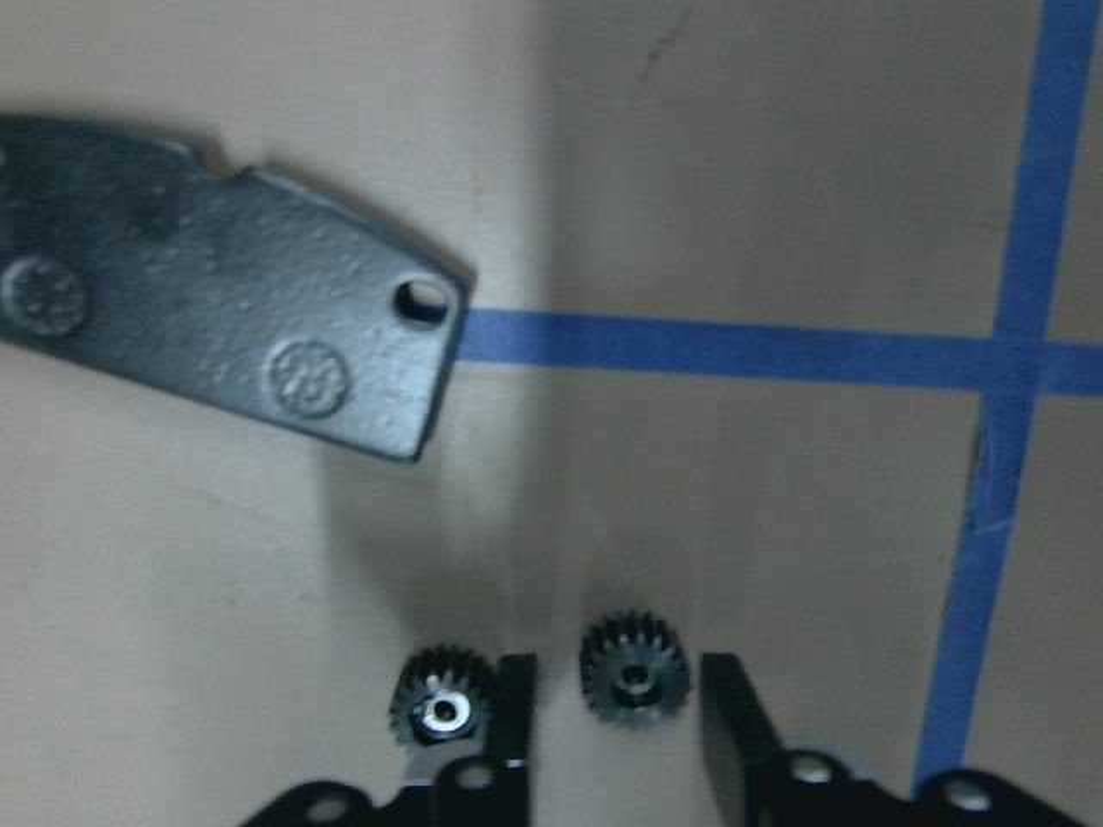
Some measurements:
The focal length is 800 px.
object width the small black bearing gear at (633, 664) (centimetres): 2.1
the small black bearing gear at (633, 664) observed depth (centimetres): 15.5
